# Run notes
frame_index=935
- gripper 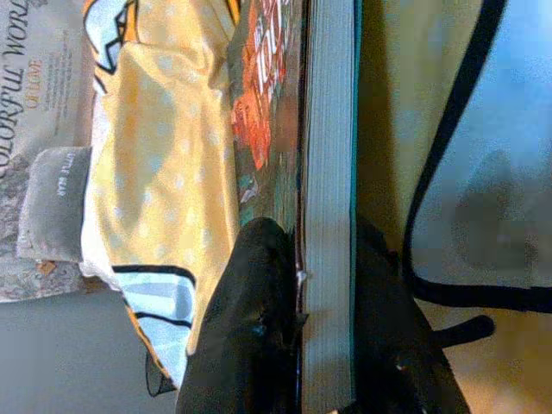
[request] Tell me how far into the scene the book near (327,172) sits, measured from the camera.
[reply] Estimated at 69 millimeters.
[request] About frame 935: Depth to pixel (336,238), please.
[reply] The depth is 67 millimeters.
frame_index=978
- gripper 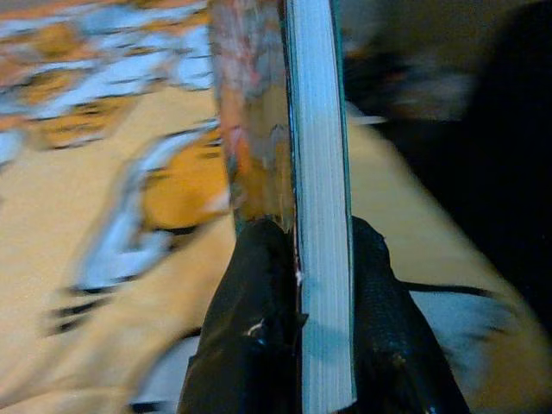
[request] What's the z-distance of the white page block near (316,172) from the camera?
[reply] Estimated at 67 millimeters.
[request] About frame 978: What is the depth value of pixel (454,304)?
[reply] I'd say 249 millimeters.
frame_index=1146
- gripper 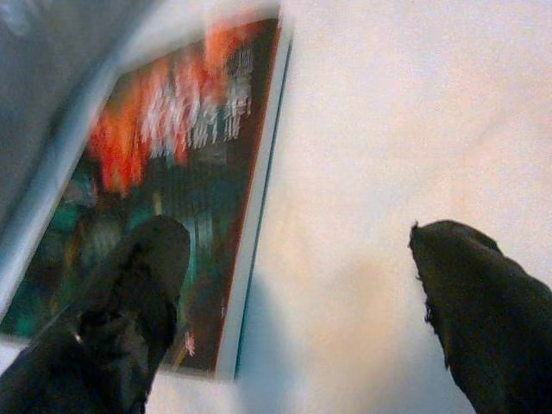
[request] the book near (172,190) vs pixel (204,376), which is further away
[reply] the book near (172,190)
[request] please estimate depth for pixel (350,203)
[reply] The depth is 151 millimeters.
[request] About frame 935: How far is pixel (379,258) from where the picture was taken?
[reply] The depth is 72 millimeters.
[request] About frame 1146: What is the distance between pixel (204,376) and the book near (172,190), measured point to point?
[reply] It's about 93 millimeters.
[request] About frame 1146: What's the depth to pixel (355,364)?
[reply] The depth is 123 millimeters.
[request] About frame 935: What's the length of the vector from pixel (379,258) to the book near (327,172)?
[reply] Best guess: 21 millimeters.
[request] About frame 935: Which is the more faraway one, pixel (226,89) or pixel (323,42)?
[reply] Pixel (226,89) is deeper.
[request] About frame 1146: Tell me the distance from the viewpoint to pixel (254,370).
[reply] Estimated at 137 millimeters.
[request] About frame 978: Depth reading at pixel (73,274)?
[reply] Around 279 millimeters.
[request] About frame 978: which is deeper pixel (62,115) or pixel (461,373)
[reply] Pixel (62,115) is farther.
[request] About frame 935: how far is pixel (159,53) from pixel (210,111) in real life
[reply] Close to 79 millimeters.
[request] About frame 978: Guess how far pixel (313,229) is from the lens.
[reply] I'd estimate 66 millimeters.
